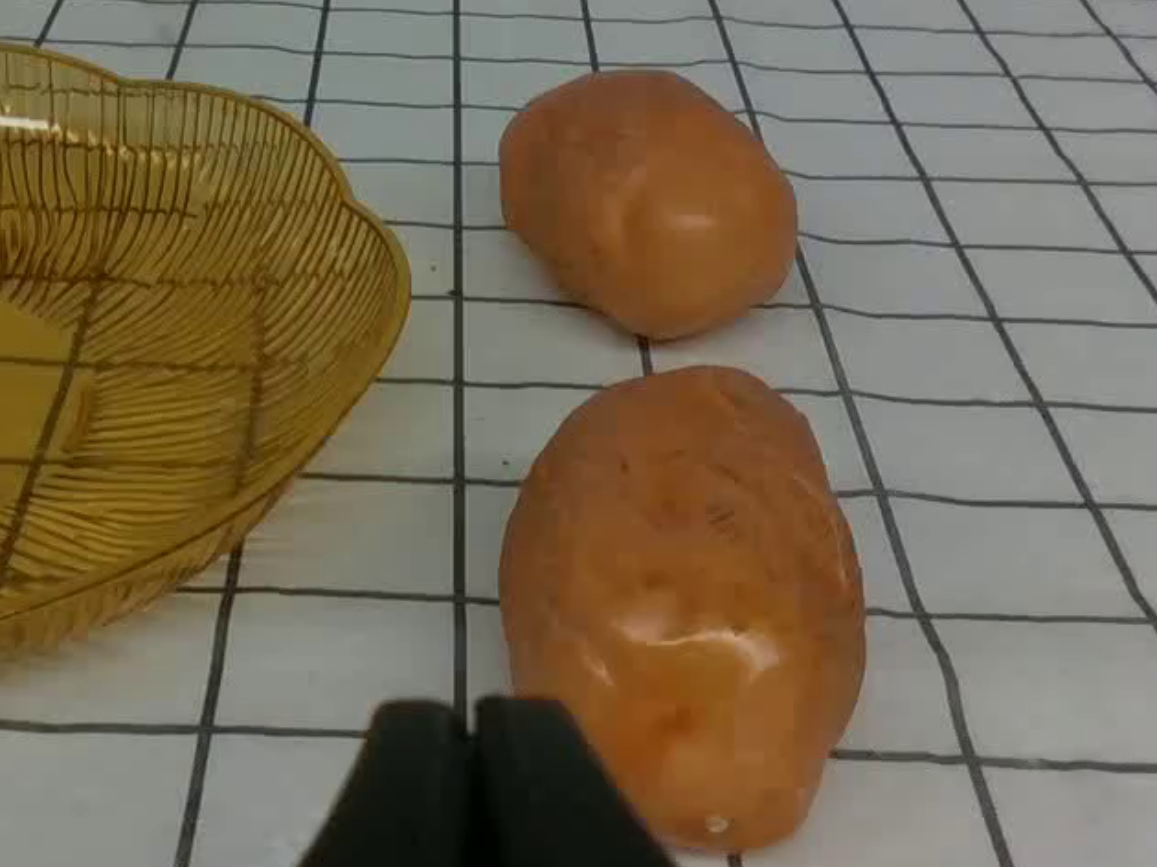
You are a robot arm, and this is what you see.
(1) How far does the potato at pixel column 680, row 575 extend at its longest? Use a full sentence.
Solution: At full length, the potato at pixel column 680, row 575 measures close to 89mm.
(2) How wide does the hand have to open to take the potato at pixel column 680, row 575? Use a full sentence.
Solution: The physical width of the potato at pixel column 680, row 575 comes out to 62mm.
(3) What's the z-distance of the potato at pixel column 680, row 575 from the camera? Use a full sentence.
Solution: The potato at pixel column 680, row 575 sits 276mm from the camera.
